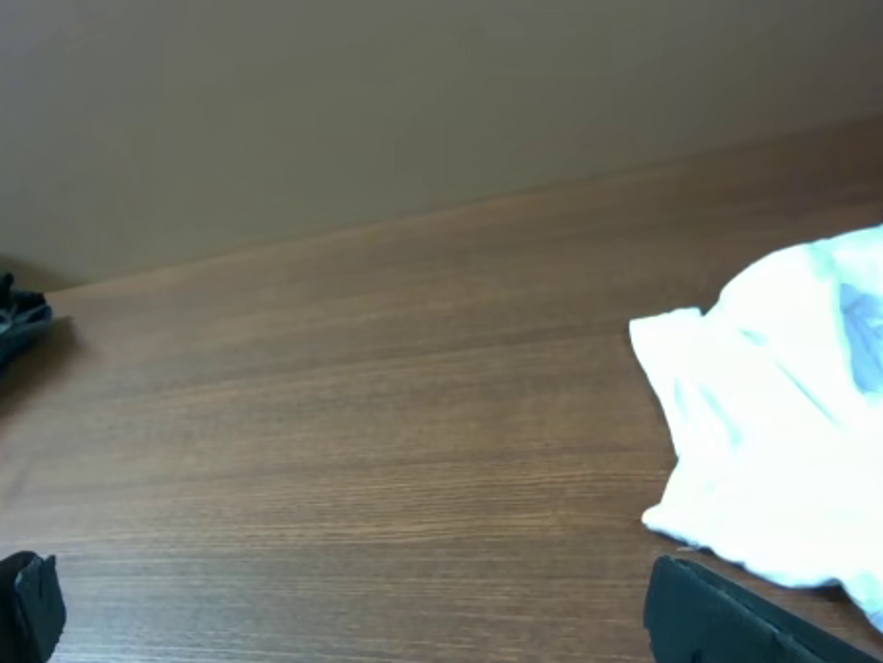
Distance from the claw tips to the white cloth @ column 821, row 382 is estimated at 0.276 m.
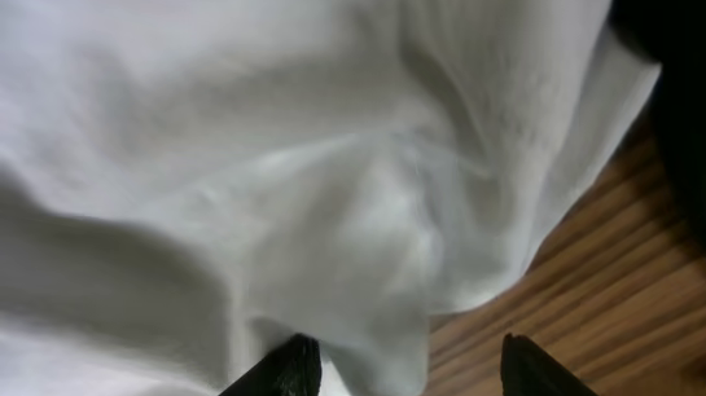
Distance from the claw tips to the white cloth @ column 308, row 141 is estimated at 0.052 m.
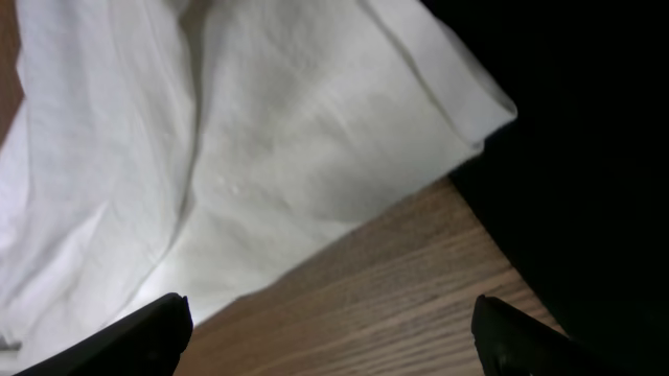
Distance from the claw tips to the white cloth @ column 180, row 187 is estimated at 0.113 m.
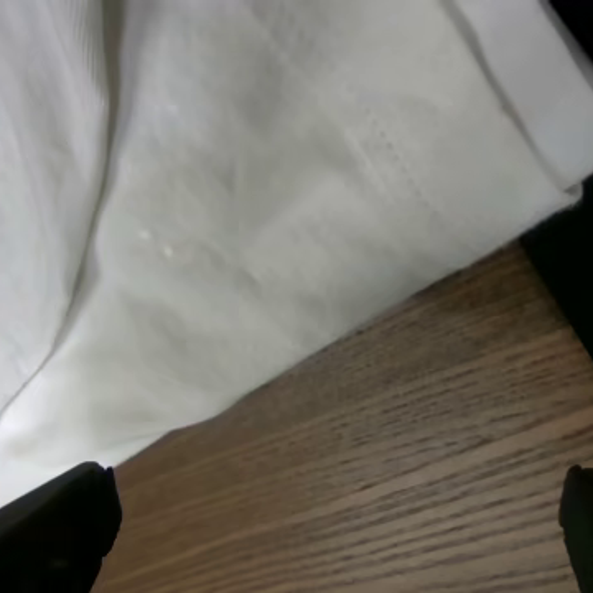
Distance from the claw tips to the white cloth @ column 302, row 155 is estimated at 0.071 m.
